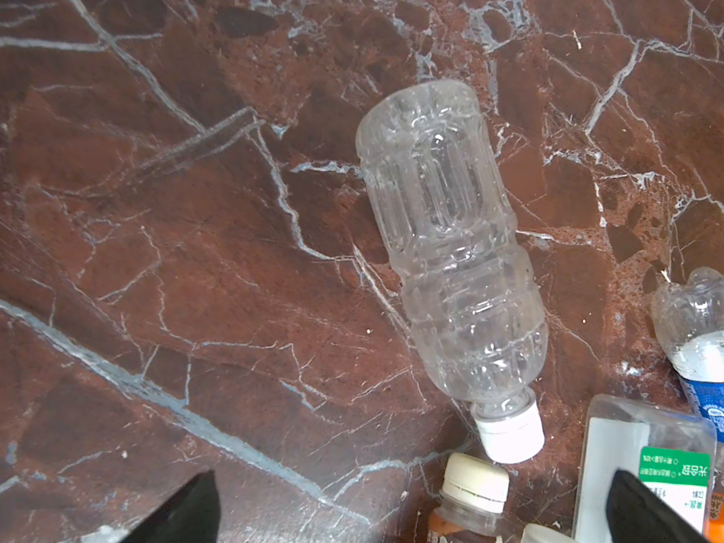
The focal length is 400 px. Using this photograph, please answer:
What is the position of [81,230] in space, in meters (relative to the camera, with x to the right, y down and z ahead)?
(-0.119, -0.017, 0.191)

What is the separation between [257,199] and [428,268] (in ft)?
0.30

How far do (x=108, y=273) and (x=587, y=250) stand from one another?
26.0 centimetres

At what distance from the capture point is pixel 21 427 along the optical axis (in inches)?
7.27

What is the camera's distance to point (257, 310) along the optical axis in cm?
20.4

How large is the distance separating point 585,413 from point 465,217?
164 mm

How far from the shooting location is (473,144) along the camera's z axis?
0.534 ft

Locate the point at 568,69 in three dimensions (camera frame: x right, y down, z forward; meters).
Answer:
(0.134, -0.122, 0.245)

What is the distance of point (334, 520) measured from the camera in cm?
20.7

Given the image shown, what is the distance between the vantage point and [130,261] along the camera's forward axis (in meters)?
0.19

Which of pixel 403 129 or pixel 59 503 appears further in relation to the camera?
pixel 59 503

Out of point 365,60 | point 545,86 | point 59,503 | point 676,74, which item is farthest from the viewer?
point 676,74

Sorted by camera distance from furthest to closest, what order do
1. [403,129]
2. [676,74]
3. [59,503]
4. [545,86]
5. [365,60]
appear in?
[676,74]
[545,86]
[365,60]
[59,503]
[403,129]

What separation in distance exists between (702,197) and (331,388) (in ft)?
0.95

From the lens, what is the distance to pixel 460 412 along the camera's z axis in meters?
0.22

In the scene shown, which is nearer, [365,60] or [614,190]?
[365,60]

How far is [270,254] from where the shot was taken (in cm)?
20.6

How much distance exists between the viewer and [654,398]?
0.25m

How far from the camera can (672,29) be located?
264 mm

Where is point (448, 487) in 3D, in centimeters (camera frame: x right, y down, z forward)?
(4.5, 10.2, 20.0)

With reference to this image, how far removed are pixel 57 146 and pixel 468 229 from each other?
179 millimetres

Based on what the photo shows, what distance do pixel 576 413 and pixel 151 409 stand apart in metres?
0.23

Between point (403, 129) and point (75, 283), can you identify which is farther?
point (75, 283)
